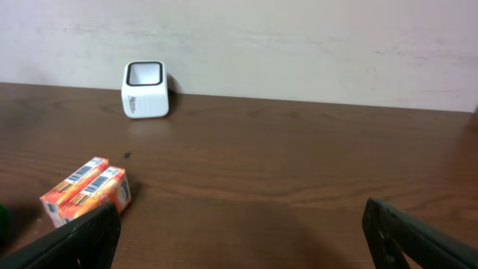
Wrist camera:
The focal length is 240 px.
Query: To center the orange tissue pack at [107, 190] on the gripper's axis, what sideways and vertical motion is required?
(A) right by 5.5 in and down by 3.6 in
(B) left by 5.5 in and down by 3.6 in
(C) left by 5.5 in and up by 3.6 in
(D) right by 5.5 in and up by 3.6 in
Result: (B) left by 5.5 in and down by 3.6 in
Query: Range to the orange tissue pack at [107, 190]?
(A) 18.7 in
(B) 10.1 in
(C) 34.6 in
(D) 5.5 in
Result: (B) 10.1 in
